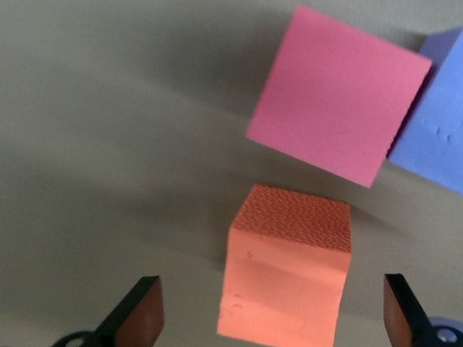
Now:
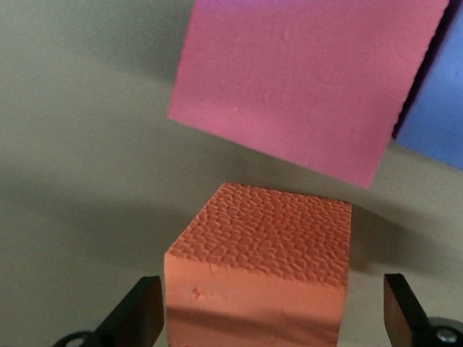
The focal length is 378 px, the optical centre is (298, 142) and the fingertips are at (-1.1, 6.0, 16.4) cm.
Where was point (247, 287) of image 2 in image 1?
[285, 252]
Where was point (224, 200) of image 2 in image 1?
[259, 196]
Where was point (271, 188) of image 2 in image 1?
[290, 190]
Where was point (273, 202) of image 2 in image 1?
[294, 199]
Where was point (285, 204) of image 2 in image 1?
[302, 201]
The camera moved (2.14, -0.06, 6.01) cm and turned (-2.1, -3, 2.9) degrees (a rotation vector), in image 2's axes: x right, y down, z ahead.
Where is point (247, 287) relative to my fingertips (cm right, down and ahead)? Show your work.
Same point in image 1: (285, 252)
Lens distortion: small
Corrected for the turn = (285, 252) rotated by (2.1, 3, -2.9) degrees = (310, 237)
Shift in x = 310 - 247 = 63 px
Pixels from centre = 310 - 298 = 12 px
Depth = (focal length × move right - pixels from centre × move ahead) / shift = (378 × 2.14 - 12 × 6.01) / 63 = (808.92 - 72.12) / 63 = 736.8 / 63 = 11.7 cm
Right of the camera = (x - centre x) × depth / focal length = (247 - 298) × 11.7 / 378 = -1.6 cm
Down from the camera = (y - centre y) × depth / focal length = (287 - 142) × 11.7 / 378 = 4.5 cm
Offset = (right, down, depth) - fingertips = (-1.6, 4.5, 11.7) - (-1.1, 6.0, 16.4) = (-0.5, -1.5, -4.7) cm
Between the fingers? no
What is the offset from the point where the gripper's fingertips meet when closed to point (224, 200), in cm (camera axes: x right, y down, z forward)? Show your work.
Same point in image 1: (259, 196)
Lens distortion: small
Corrected for the turn = (259, 196) rotated by (2.1, 3, -2.9) degrees = (281, 183)
Shift in x = 281 - 224 = 57 px
Pixels from centre = 281 - 298 = -17 px
Depth = (focal length × move right - pixels from centre × move ahead) / shift = (378 × 2.14 - (-17) × 6.01) / 57 = (808.92 - (-102.17)) / 57 = 911.09 / 57 = 16.0 cm
Right of the camera = (x - centre x) × depth / focal length = (224 - 298) × 16.0 / 378 = -3.1 cm
Down from the camera = (y - centre y) × depth / focal length = (200 - 142) × 16.0 / 378 = 2.5 cm
Offset = (right, down, depth) - fingertips = (-3.1, 2.5, 16.0) - (-1.1, 6.0, 16.4) = (-2.0, -3.5, -0.4) cm
Between the fingers? no
